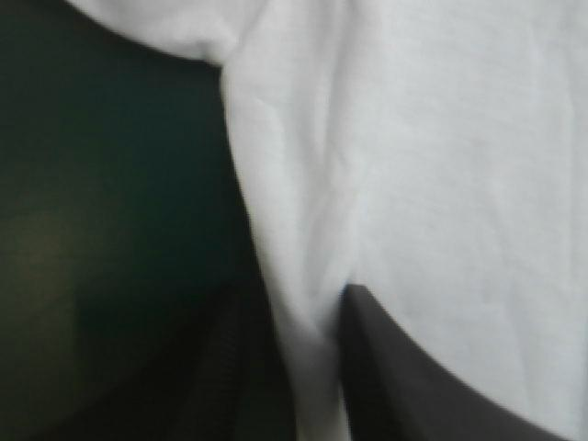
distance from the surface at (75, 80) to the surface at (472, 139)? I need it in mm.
104
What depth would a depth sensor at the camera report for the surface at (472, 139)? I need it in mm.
124
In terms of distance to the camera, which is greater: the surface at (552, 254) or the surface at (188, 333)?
surface at (552, 254)
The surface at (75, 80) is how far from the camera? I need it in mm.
114
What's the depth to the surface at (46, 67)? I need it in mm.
113
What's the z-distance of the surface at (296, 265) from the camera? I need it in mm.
110
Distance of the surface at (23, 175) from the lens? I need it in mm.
115
